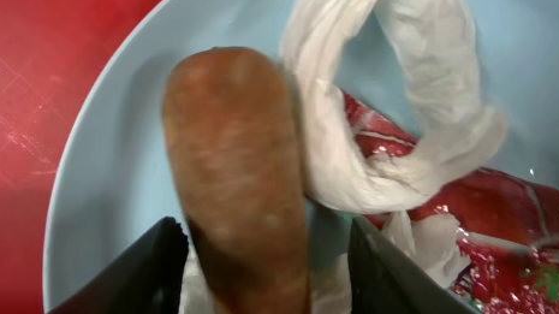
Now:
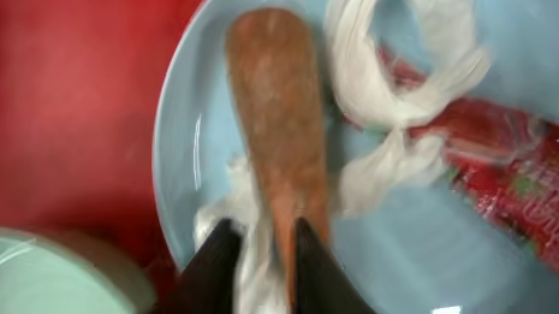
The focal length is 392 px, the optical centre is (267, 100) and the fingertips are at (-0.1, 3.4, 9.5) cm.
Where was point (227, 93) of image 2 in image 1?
[169, 175]
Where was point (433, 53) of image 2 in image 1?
[425, 109]
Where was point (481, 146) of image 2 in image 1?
[496, 228]
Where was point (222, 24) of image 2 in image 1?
[161, 69]
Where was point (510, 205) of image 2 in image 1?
[540, 307]
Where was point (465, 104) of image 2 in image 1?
[472, 174]
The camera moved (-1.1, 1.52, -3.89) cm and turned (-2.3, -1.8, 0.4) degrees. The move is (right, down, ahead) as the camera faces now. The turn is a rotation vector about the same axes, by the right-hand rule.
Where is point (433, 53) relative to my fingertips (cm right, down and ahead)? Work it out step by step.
In image 1: (425, 109)
Lens distortion: small
Corrected for the turn = (425, 109) rotated by (2.3, 1.8, -0.4) degrees = (440, 92)
Shift in y = 92 − 53 = 39 px
Pixels from centre = 92 − 100 = -8 px
Depth = (focal length × move down − pixels from centre × move ahead) ÷ shift = (392 × 1.52 − (-8) × (-3.89)) ÷ 39 = (595.84 − 31.12) ÷ 39 = 564.72 ÷ 39 = 14.5 cm
Right of the camera = (x − centre x) × depth ÷ focal length = (433 − 267) × 14.5 ÷ 392 = 6.1 cm
Down from the camera = (y − centre y) × depth ÷ focal length = (53 − 100) × 14.5 ÷ 392 = -1.7 cm
From the fingertips = (right, down, depth) − fingertips = (6.1, -1.7, 14.5) − (-0.1, 3.4, 9.5) = (6.2, -5.1, 5.0) cm
Between the fingers? no
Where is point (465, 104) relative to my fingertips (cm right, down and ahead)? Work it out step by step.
In image 1: (472, 174)
Lens distortion: small
Corrected for the turn = (472, 174) rotated by (2.3, 1.8, -0.4) degrees = (487, 157)
Shift in y = 157 − 104 = 53 px
Pixels from centre = 157 − 100 = 57 px
Depth = (focal length × move down − pixels from centre × move ahead) ÷ shift = (392 × 1.52 − 57 × (-3.89)) ÷ 53 = (595.84 − (-221.73)) ÷ 53 = 817.57 ÷ 53 = 15.4 cm
Right of the camera = (x − centre x) × depth ÷ focal length = (465 − 267) × 15.4 ÷ 392 = 7.8 cm
Down from the camera = (y − centre y) × depth ÷ focal length = (104 − 100) × 15.4 ÷ 392 = 0.2 cm
From the fingertips = (right, down, depth) − fingertips = (7.8, 0.2, 15.4) − (-0.1, 3.4, 9.5) = (7.9, -3.2, 5.9) cm
Between the fingers? no
